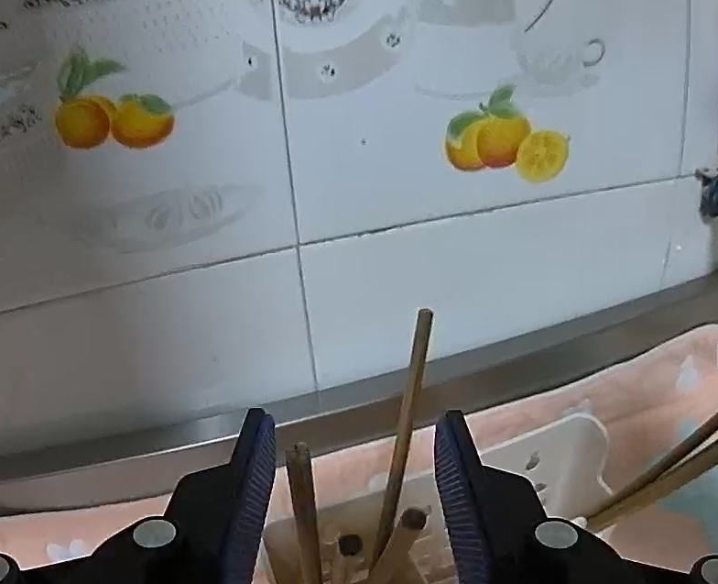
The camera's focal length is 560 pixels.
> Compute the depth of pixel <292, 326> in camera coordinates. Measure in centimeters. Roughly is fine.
It's about 36 centimeters away.
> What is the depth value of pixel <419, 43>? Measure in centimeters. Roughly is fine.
It's about 31 centimeters away.
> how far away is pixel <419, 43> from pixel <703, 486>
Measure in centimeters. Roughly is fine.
Somewhere around 42 centimeters.
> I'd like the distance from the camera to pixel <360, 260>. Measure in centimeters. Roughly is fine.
Looks like 36 centimeters.
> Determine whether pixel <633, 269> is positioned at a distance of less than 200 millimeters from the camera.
nope
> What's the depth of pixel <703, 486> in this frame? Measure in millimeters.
That's 402 millimeters.
